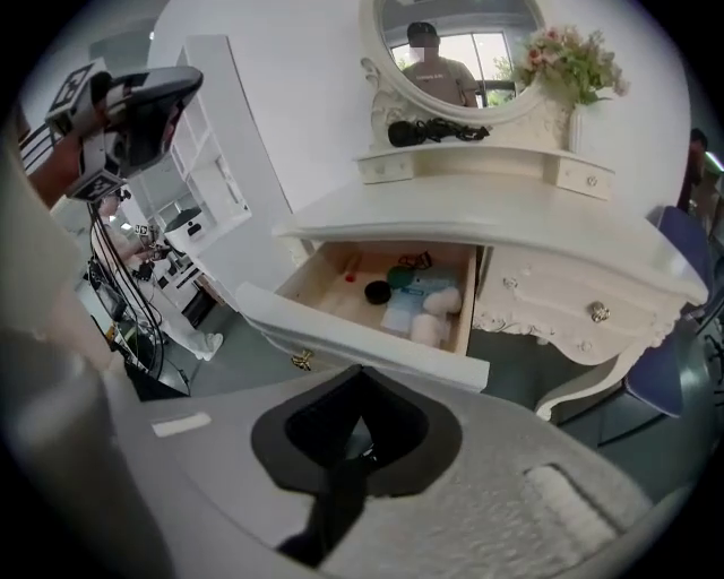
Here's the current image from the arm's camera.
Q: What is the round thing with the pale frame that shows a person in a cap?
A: It's a mirror, and the person in the cap is a reflection.
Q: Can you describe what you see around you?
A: I'm facing a cream dressing table with carved details, a mirror and an open drawer holding a few small items. A white shelving unit stands to the left, with a person in light clothing and some equipment beyond it. Part of a blue chair is visible on the right.
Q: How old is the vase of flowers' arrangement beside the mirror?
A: I can't tell how old the flower arrangement is from a photo.
Q: Could you estimate how far the drawer located at (385, 296) is from the camera? Answer in a sentence.
A: Looking through the camera, the drawer located at (385, 296) is about 12.2 inches away.
